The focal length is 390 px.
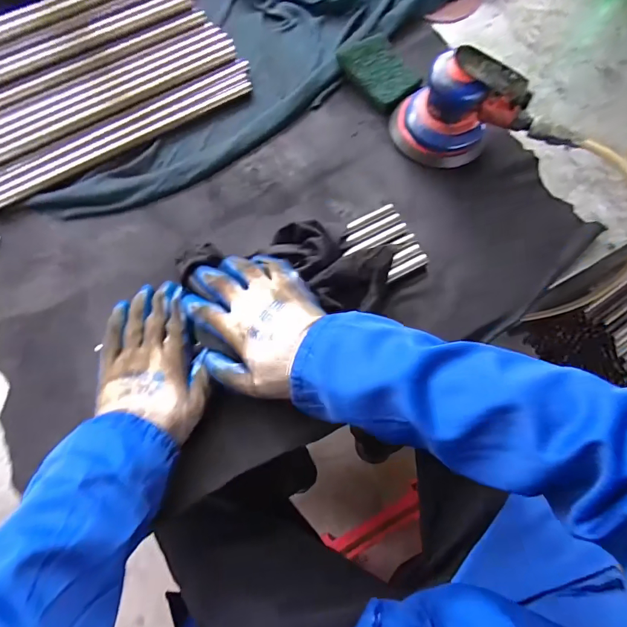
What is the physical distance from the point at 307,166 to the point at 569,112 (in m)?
0.347

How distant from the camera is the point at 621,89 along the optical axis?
0.506 metres

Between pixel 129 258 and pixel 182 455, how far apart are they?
22.8 centimetres

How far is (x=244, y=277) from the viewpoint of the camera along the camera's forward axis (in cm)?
36.0

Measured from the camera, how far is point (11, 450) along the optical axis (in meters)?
0.376

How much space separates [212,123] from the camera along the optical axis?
0.499 meters

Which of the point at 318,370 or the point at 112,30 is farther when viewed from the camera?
the point at 112,30

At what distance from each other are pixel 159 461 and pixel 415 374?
219mm

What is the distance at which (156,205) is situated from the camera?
470 mm

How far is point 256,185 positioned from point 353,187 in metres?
0.117

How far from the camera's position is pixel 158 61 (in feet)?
1.697

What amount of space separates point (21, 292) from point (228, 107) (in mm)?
333

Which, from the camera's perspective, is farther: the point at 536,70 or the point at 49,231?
the point at 536,70

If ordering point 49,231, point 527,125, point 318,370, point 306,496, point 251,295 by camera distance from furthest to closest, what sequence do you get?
point 306,496
point 49,231
point 527,125
point 251,295
point 318,370

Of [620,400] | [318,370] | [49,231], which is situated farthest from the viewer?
[49,231]

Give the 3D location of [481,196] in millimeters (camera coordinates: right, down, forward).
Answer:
(198, -139, 458)

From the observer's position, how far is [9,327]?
41.4 centimetres

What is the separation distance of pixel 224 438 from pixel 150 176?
325mm

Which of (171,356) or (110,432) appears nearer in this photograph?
(110,432)

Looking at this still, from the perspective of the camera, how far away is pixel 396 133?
1.588 feet

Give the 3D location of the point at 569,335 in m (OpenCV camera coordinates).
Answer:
(0.552, 0.047, 0.836)

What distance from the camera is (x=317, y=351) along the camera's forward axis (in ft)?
1.022

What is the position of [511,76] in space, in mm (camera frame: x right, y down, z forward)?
(206, -246, 403)
